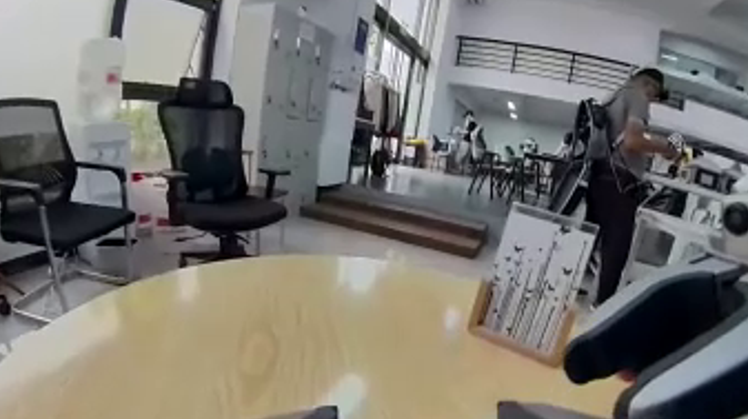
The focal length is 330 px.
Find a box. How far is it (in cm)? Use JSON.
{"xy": [536, 282], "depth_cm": 33.0}
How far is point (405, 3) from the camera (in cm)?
447.4
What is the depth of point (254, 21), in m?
2.324
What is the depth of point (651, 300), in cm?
15.8
